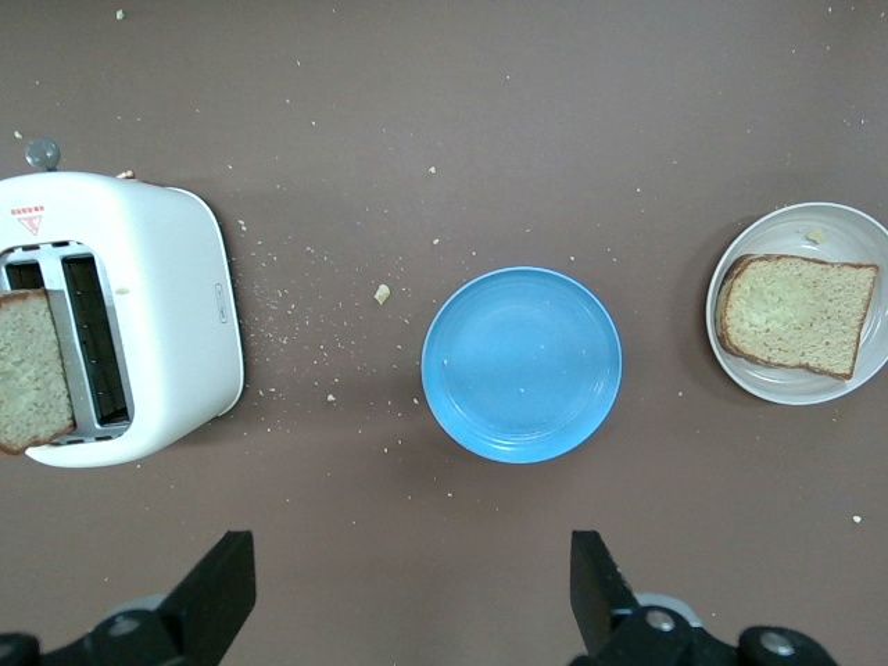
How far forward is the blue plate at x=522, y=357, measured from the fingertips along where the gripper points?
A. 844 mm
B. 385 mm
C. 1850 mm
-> B. 385 mm
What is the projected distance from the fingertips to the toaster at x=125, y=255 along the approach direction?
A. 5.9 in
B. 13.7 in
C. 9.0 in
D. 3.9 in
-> C. 9.0 in
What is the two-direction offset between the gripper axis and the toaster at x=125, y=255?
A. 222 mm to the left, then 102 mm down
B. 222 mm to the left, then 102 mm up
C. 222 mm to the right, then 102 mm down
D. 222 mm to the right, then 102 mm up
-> B. 222 mm to the left, then 102 mm up
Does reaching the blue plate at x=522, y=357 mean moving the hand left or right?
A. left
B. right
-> B. right
